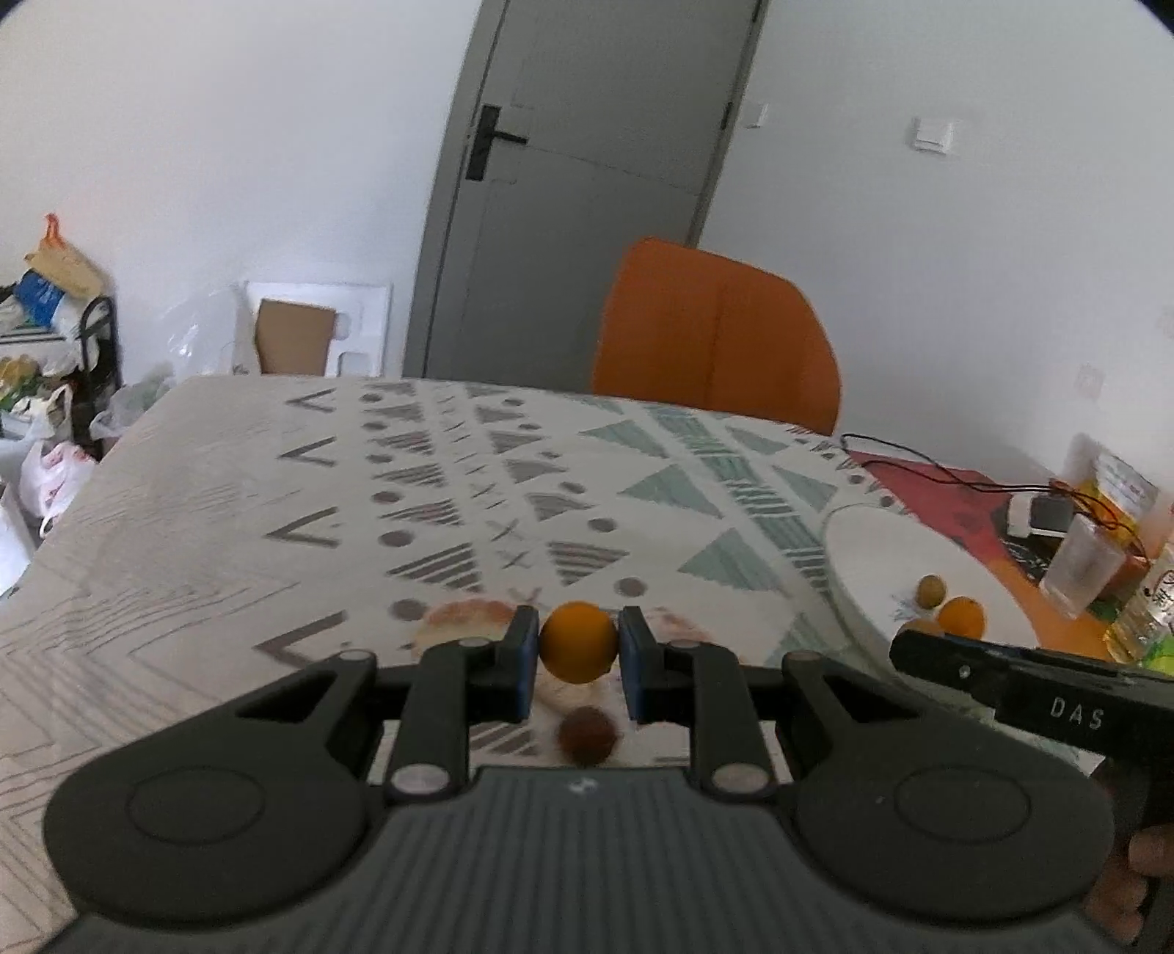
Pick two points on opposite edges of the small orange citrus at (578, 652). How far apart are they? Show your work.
Physical size ~ 2.2 cm
Opposite edges: (578, 601), (578, 684)
Apparent size = 684 - 601 = 83 px
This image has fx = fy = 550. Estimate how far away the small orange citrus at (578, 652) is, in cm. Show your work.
Distance = focal length * physical size / apparent size = 550 * 2.2 / 83 = 14.6 cm
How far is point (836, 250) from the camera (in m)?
1.16
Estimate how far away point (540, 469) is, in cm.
39.1
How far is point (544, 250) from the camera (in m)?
1.57
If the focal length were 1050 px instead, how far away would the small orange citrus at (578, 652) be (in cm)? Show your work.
Distance = focal length * physical size / apparent size = 1050 * 2.2 / 83 = 27.8 cm
